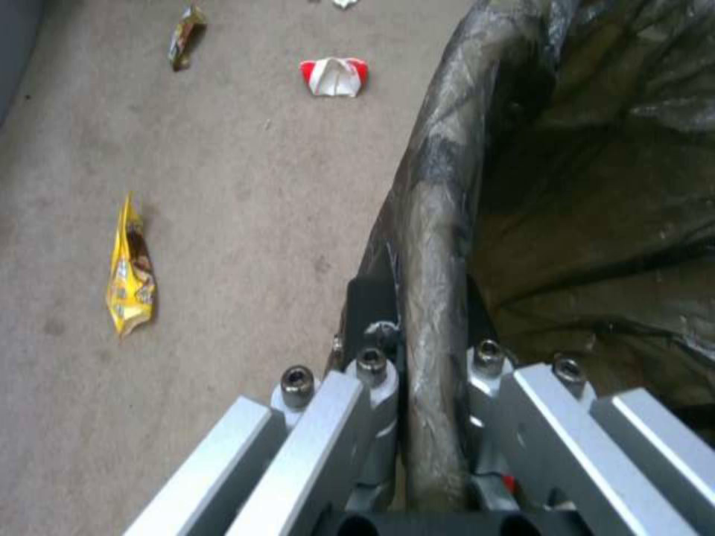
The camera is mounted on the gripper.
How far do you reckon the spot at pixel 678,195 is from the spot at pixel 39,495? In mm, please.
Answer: roughly 637 mm
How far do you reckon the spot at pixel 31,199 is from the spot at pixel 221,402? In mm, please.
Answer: roughly 491 mm
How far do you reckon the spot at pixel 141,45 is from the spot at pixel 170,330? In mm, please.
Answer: roughly 683 mm
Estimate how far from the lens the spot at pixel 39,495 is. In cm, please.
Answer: I'd estimate 43.5 cm.
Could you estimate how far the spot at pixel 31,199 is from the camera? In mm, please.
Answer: I'd say 655 mm.
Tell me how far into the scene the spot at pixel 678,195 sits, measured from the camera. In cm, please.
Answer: It's roughly 18.8 cm from the lens.
